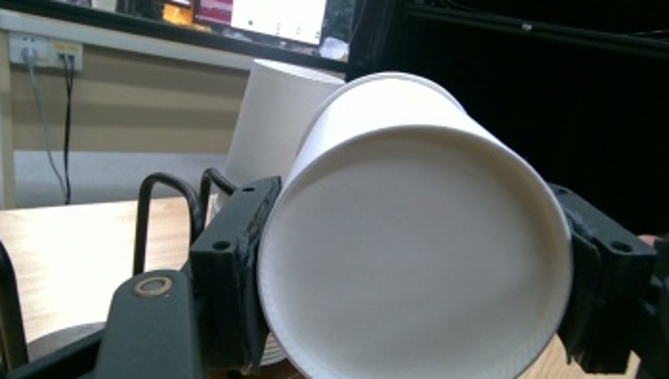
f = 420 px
[request] Locate any cup with one point.
[reply] (411, 261)
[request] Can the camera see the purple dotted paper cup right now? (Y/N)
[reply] N
